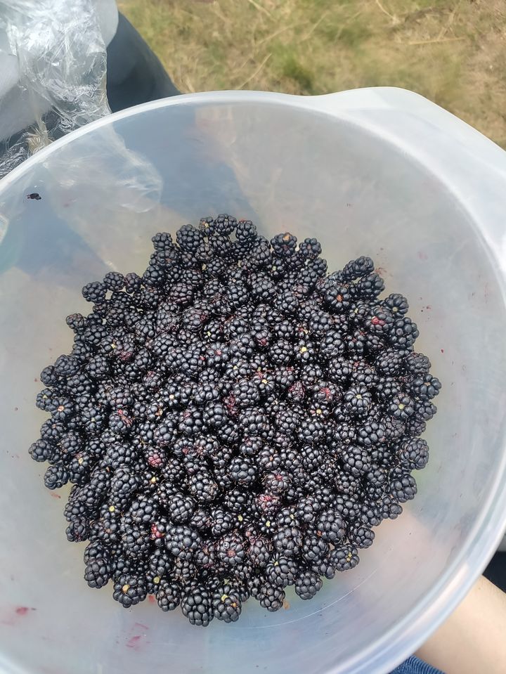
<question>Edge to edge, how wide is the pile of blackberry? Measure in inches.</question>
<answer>9 in.</answer>
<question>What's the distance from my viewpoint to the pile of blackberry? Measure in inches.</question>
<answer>15 in.</answer>
